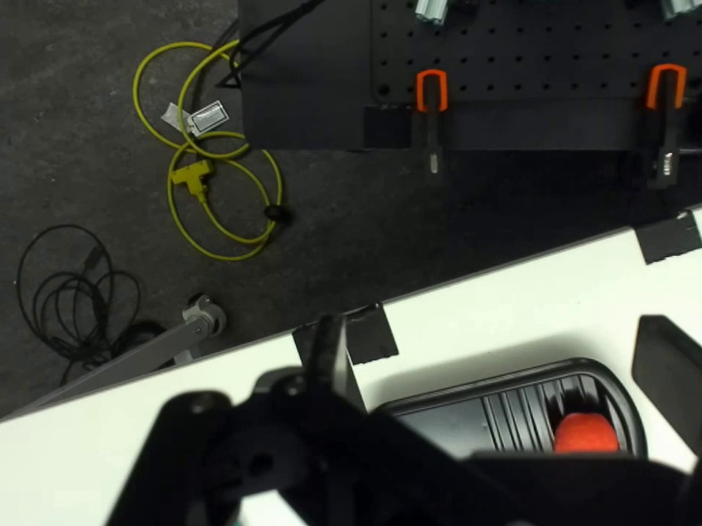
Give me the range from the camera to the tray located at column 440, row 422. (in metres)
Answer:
About 0.53 meters
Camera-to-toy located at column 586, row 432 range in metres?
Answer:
About 0.46 meters
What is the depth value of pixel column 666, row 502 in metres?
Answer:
About 0.08 meters
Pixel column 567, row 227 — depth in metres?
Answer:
About 1.26 meters
